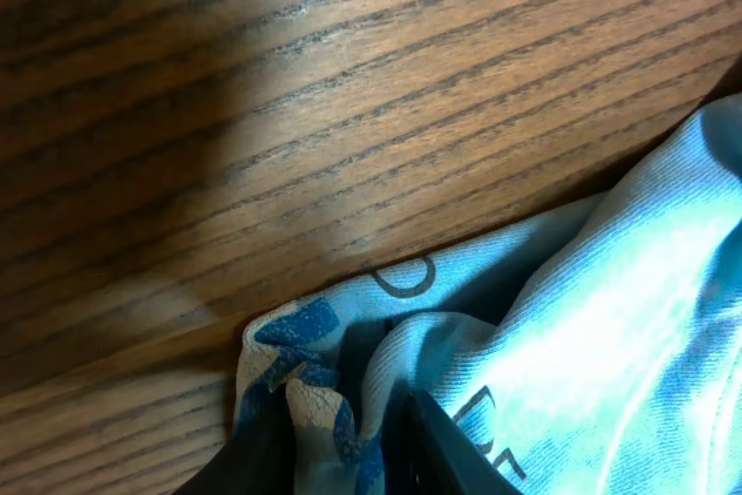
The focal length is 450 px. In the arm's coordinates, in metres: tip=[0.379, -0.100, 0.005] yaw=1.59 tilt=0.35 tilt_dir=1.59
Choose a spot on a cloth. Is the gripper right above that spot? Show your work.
Cloth: at (576, 327)
Where the gripper would land: (351, 406)
Error right in the image ~ 0.056 m
Error up in the image ~ 0.009 m
Image right, in the arm's axes = (cos(yaw), sin(yaw)) = (cos(1.59), sin(1.59)) = (-0.019, 1.000)
Image up, in the arm's axes = (-sin(yaw), cos(yaw)) = (-1.000, -0.019)
Move = error right * image right + error up * image up = 0.056 * (-0.019, 1.000) + 0.009 * (-1.000, -0.019) = (-0.010, 0.056) m
Target = tip + move = (0.379, -0.100) + (-0.010, 0.056) = (0.369, -0.044) m
Length of the move = sqrt((-0.010)**2 + 0.056**2) = 0.057 m
Lined up (within 0.02 m)? 0.057 >= 0.02, so no
